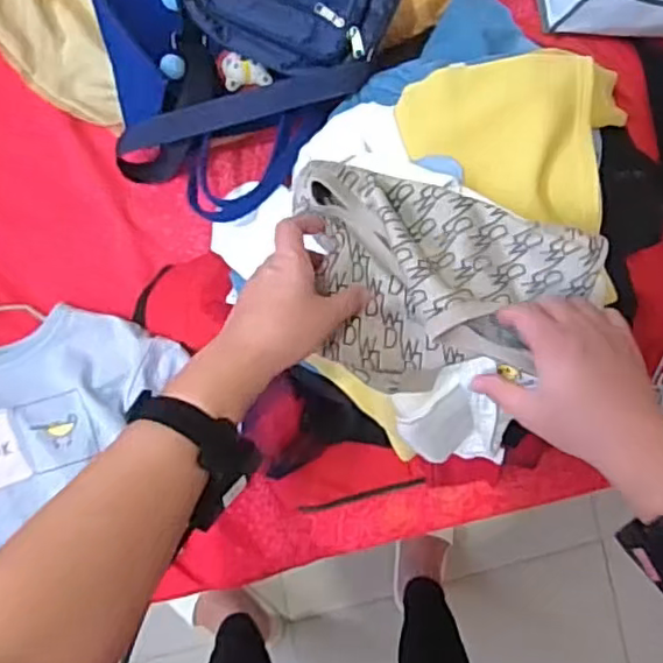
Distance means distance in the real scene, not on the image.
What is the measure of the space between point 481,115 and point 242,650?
97.5 cm

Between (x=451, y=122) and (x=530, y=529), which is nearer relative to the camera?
(x=451, y=122)

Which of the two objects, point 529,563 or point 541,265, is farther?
point 529,563

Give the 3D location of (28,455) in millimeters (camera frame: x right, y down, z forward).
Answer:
(-342, 139, 894)

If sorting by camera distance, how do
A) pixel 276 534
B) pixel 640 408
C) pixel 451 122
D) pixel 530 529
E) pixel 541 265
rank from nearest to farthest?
pixel 640 408, pixel 541 265, pixel 451 122, pixel 276 534, pixel 530 529

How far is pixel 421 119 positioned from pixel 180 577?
58.4 centimetres

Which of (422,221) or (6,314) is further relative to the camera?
(6,314)

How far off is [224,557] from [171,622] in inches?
19.72

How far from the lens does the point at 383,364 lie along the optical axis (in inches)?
25.19

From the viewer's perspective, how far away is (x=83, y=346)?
89.1 cm

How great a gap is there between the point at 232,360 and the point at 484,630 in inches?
43.17

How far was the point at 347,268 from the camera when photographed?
0.619 m

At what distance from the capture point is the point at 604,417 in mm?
472

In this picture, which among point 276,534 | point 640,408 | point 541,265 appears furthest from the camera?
point 276,534

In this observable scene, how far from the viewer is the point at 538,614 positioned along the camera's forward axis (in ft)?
4.563

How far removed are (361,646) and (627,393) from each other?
1.098m

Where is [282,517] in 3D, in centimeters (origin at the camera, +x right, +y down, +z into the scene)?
(-5.3, 22.0, 88.4)

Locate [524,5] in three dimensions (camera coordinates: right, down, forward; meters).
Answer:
(0.252, -0.426, 0.874)

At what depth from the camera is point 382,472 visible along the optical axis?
0.837 metres

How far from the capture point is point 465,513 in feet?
2.894

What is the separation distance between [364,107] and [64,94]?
40.0 cm

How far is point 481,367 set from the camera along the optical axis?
656mm

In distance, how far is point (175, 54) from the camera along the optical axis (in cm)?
78.0
